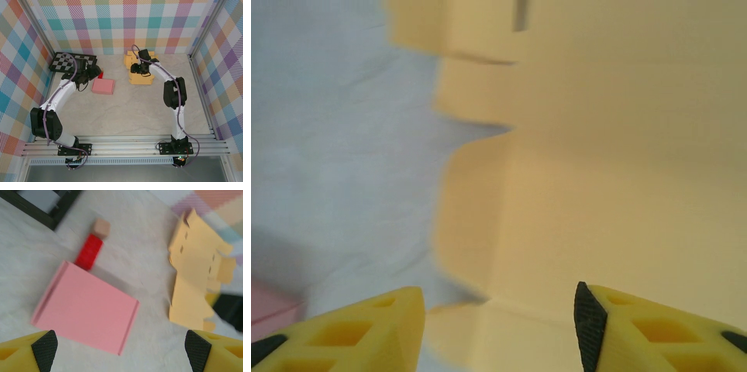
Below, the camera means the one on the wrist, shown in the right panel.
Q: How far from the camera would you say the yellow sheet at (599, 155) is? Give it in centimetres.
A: 16.4 cm
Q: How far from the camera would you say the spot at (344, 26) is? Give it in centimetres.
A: 22.4 cm
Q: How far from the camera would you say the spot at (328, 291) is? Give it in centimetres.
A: 21.1 cm
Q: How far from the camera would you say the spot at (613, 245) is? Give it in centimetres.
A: 15.9 cm
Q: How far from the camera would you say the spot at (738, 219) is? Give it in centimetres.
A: 14.3 cm
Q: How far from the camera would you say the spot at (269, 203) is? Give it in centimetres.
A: 23.3 cm
